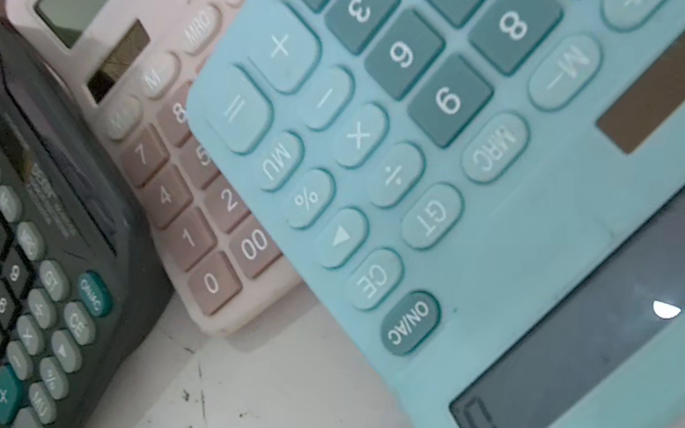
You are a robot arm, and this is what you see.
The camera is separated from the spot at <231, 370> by 8.3 inches.
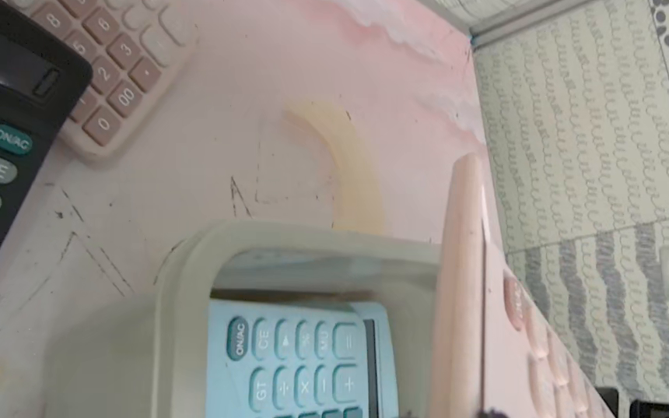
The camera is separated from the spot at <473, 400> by 3.5 inches.
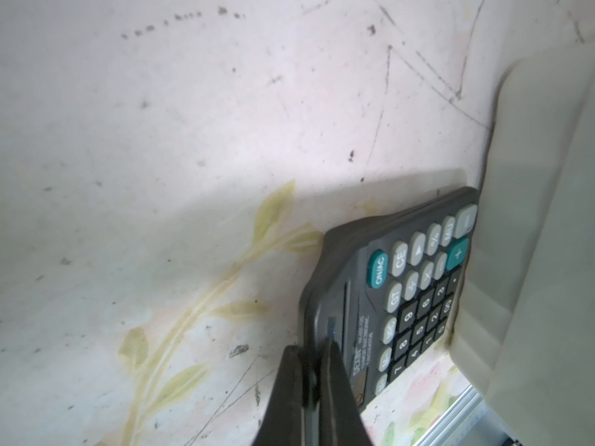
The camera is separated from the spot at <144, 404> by 4.5 inches.
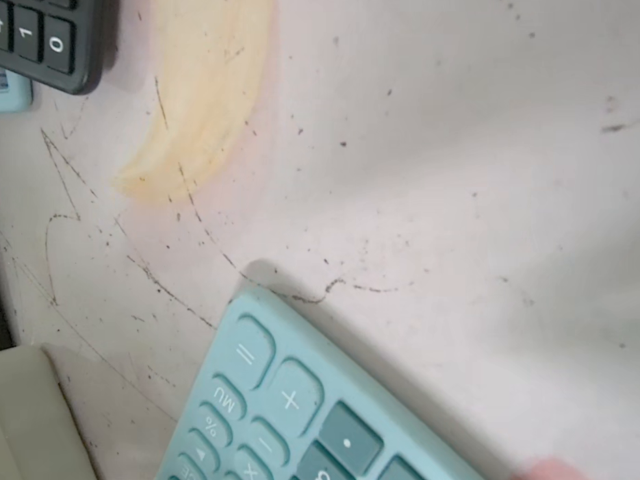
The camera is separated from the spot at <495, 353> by 4.9 inches.
